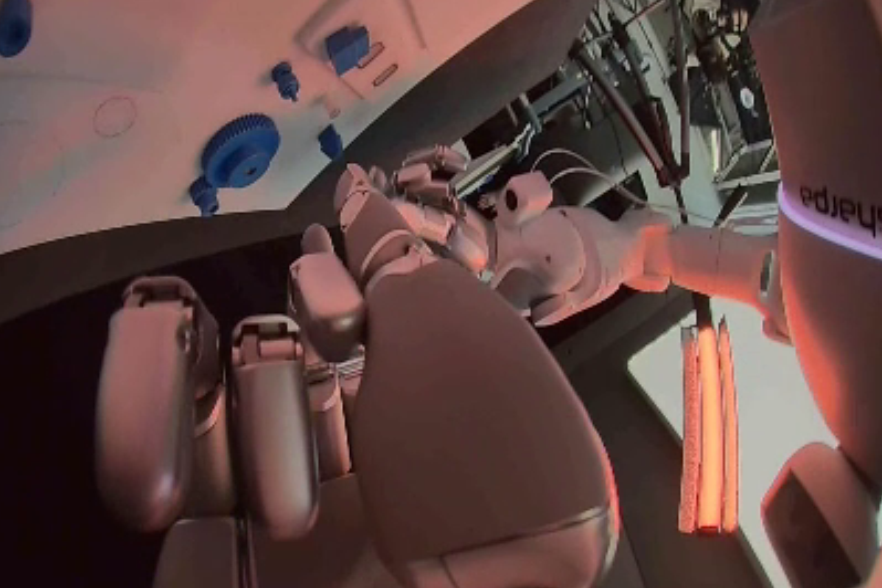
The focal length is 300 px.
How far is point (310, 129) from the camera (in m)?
0.250
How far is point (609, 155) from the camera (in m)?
1.197
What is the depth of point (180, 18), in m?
0.087
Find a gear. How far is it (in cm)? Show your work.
Position in the image: (239, 155)
Endpoints: (210, 183), (274, 119)
Span in the image = sqrt((274 - 210)**2 + (183 - 119)**2) = 91 px
Physical span ~ 6.1 cm
Distance from the camera = focal length * physical span / span in the image = 300 * 6.1 / 91 = 20.1 cm
